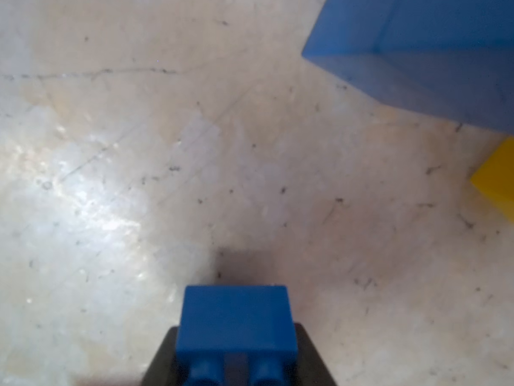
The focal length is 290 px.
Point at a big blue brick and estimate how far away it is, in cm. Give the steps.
Pixel: (236, 346)
Opposite edges: (176, 353), (297, 353)
Apparent size = 297 - 176 = 121 px
Real size ≈ 3.2 cm
Depth = focal length × real size / apparent size = 290 × 3.2 / 121 = 7.7 cm
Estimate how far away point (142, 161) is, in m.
0.088
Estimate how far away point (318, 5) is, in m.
0.079
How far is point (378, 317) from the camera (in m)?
0.122
